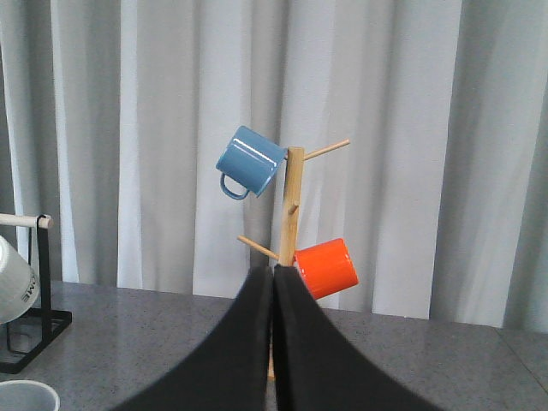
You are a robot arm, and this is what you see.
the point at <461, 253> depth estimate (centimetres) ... 69.3
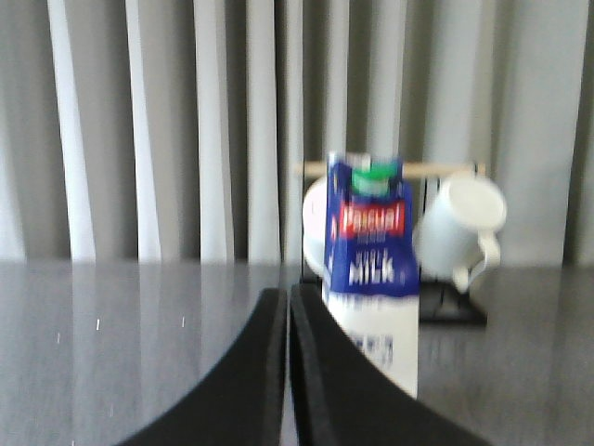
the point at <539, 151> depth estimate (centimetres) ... 77.4
